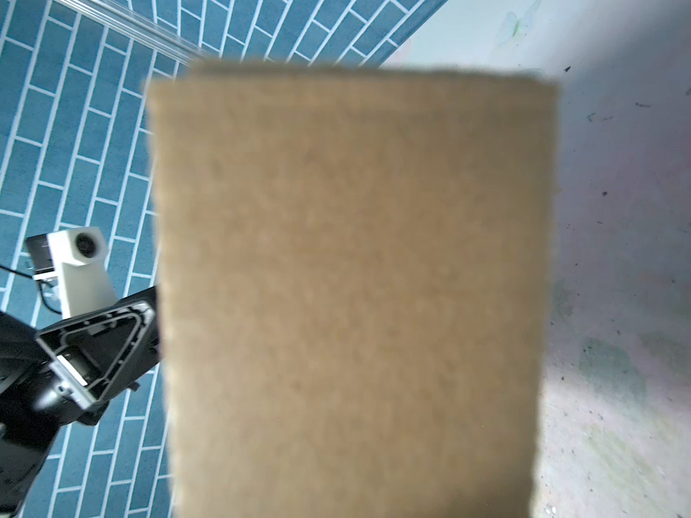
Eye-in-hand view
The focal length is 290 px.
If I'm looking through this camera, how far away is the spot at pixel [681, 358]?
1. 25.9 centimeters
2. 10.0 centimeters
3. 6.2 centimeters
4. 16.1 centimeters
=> 4
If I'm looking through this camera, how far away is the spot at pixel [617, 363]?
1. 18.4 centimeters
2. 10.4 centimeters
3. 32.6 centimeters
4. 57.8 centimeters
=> 1
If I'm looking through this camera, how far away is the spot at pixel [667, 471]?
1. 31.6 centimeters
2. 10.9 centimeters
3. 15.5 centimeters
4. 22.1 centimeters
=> 3
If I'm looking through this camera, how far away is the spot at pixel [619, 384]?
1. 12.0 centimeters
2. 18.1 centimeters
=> 2
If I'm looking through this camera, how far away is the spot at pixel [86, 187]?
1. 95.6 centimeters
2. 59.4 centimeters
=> 2
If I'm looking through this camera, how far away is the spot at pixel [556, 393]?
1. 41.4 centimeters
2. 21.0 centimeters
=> 2
